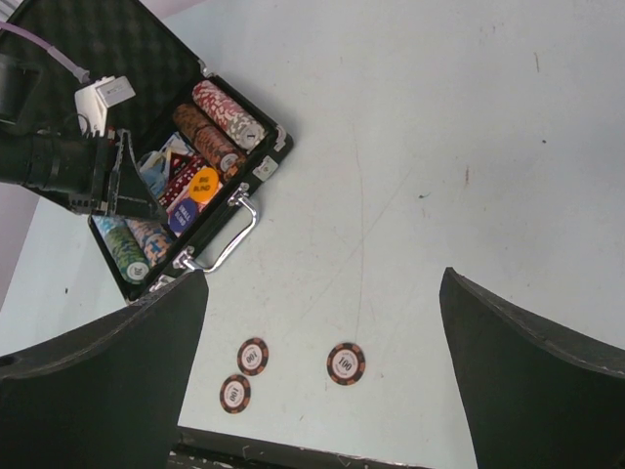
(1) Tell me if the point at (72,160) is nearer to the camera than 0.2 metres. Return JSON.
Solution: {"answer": false}
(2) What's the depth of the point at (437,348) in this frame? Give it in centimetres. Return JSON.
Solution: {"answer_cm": 37.5}
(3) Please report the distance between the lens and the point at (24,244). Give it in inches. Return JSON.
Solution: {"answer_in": 30.7}
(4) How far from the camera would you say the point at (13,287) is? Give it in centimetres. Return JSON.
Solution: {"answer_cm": 75.2}
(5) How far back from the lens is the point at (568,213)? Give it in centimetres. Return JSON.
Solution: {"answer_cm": 36.0}
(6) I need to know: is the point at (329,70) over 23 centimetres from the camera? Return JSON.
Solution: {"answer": true}
